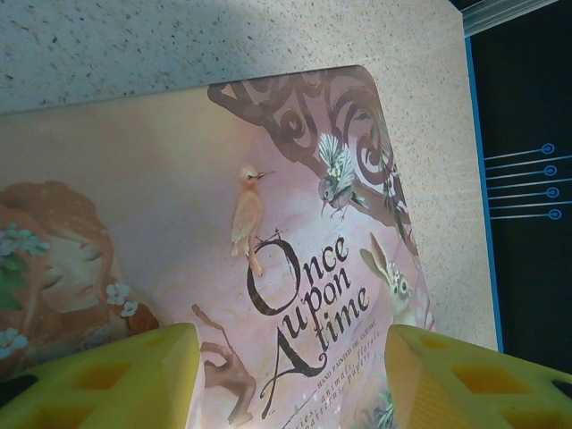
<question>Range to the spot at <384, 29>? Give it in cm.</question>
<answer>38 centimeters</answer>
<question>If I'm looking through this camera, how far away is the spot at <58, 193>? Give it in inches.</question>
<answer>3 inches</answer>
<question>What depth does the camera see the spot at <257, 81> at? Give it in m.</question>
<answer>0.13 meters</answer>
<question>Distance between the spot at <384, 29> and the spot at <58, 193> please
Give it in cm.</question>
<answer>40 centimeters</answer>
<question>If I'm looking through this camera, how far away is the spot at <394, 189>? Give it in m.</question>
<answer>0.19 meters</answer>
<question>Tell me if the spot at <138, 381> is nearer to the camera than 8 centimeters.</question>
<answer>yes</answer>
